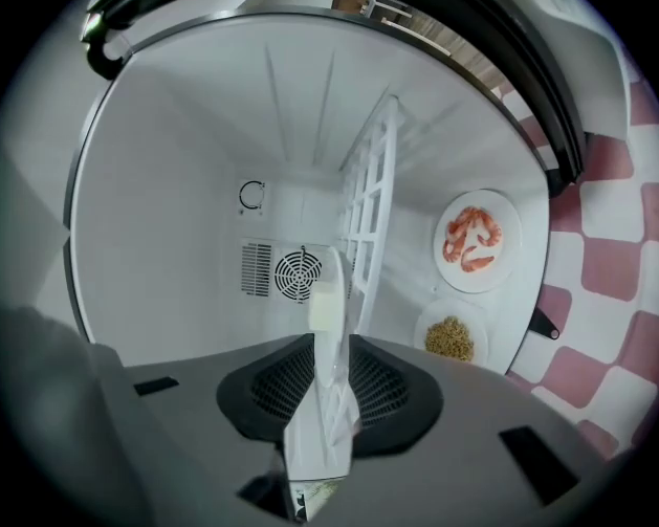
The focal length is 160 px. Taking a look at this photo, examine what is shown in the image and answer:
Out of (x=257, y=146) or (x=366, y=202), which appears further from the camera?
(x=257, y=146)

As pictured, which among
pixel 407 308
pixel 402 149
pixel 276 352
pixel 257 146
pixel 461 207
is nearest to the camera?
pixel 276 352

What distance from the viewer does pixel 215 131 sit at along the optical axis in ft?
0.392

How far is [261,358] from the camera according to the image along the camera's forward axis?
0.068 m

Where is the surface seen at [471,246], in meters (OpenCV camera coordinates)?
(0.219, -0.025, 0.195)

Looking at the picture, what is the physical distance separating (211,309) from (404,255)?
0.344 meters

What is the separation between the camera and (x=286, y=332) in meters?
0.267

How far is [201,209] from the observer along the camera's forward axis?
0.159m

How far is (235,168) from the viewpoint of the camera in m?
0.196

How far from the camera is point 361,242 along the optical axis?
4.69 inches

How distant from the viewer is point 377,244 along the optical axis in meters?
0.094

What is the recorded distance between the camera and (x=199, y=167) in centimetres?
13.1

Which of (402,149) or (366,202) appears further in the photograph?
(402,149)

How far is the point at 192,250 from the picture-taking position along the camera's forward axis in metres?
0.155

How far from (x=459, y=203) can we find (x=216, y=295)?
42.2cm

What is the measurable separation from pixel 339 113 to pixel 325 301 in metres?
0.178

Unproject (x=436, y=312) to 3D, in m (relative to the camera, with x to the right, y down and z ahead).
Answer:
(0.196, 0.091, 0.253)

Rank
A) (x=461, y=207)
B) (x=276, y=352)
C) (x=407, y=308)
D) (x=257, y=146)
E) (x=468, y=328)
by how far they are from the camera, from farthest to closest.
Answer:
1. (x=407, y=308)
2. (x=461, y=207)
3. (x=468, y=328)
4. (x=257, y=146)
5. (x=276, y=352)

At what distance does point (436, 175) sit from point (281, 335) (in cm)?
35.3

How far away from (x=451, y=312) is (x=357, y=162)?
0.870 feet

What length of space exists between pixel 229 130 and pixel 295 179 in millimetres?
118

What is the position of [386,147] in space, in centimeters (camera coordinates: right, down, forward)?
(3.7, -7.7, 8.7)

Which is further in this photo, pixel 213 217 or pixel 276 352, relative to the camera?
pixel 213 217
